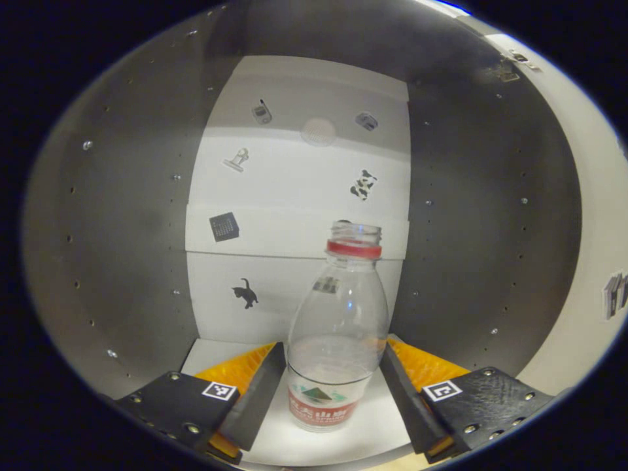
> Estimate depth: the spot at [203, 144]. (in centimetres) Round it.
28 centimetres from the camera.
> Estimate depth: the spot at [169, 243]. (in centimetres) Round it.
23 centimetres from the camera.
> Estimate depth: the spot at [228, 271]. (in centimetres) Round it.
30 centimetres from the camera.
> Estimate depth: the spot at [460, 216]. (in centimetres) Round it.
23 centimetres from the camera.
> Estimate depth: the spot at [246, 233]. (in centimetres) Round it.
30 centimetres from the camera.
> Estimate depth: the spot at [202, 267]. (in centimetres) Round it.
29 centimetres from the camera.
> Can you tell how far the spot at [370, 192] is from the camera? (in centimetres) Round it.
Roughly 34 centimetres from the viewpoint.
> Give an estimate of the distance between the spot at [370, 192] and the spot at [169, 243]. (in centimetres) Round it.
32 centimetres or so.
